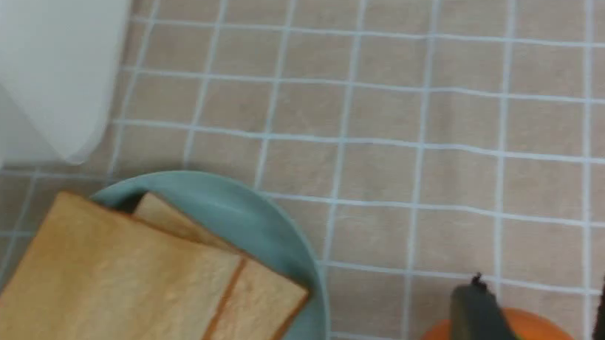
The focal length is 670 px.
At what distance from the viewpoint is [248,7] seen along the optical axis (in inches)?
18.60

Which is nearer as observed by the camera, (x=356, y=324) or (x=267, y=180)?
(x=356, y=324)

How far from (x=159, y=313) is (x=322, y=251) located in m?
0.101

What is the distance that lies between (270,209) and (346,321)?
0.077 m

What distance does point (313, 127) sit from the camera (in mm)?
430

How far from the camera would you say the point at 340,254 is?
0.395m

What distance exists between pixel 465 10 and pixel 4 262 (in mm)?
340

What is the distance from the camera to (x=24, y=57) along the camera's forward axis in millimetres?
318

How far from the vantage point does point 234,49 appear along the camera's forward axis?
459 millimetres

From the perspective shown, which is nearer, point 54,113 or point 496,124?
point 54,113

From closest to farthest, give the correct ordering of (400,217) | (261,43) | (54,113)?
(54,113) → (400,217) → (261,43)

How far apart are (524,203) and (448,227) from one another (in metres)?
0.047

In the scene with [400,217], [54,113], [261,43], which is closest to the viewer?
[54,113]

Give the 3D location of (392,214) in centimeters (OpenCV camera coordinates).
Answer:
(5.4, 2.7, 40.1)

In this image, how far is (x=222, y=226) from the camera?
0.403 metres

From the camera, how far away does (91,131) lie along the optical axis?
15.43 inches

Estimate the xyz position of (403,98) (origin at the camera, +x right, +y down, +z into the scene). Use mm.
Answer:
(65, -46, 431)

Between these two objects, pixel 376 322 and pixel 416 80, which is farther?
pixel 416 80

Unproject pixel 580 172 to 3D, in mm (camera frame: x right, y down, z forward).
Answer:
(163, 2, 401)

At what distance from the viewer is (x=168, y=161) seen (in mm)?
429

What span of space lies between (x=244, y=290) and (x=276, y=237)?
40 mm

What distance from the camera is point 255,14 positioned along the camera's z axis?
469 millimetres

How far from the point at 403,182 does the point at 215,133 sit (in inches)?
4.93
